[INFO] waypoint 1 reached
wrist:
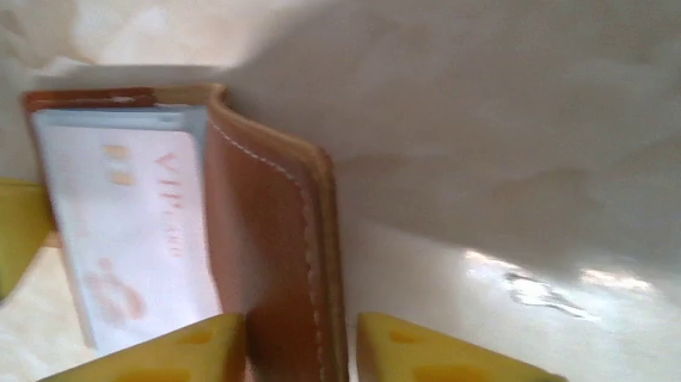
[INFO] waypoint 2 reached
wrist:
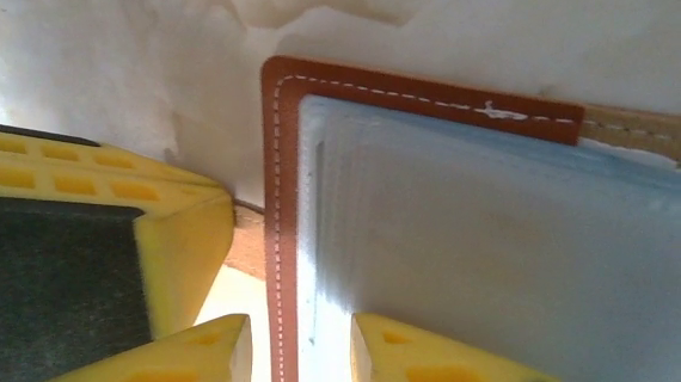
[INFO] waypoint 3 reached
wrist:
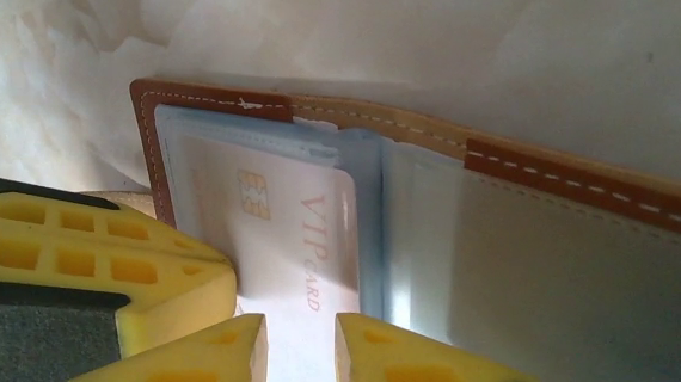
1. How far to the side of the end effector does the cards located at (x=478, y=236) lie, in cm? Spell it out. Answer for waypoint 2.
right three centimetres
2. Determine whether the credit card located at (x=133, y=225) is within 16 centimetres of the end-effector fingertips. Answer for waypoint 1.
yes
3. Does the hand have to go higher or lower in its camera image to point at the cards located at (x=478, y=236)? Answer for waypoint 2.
up
